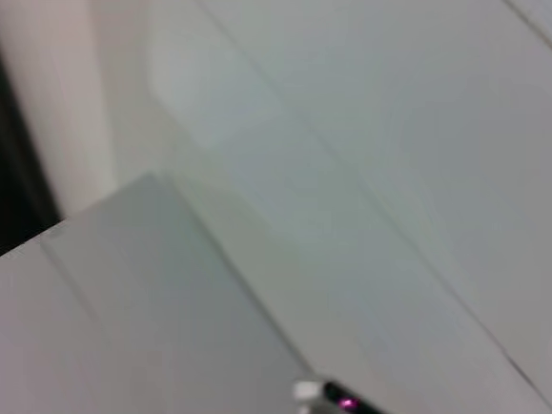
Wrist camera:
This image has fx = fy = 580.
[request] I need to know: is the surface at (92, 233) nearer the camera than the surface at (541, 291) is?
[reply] No
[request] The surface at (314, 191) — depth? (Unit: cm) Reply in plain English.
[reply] It's 92.9 centimetres away.
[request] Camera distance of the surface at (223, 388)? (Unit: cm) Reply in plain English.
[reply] About 150.6 centimetres.
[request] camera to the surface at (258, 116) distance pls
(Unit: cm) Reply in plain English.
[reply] Roughly 95.1 centimetres.
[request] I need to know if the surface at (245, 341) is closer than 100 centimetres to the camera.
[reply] No
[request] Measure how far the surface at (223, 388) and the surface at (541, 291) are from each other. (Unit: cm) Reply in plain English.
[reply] 104.1 centimetres
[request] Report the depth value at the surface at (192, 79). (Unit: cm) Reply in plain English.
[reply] 108.6 centimetres.
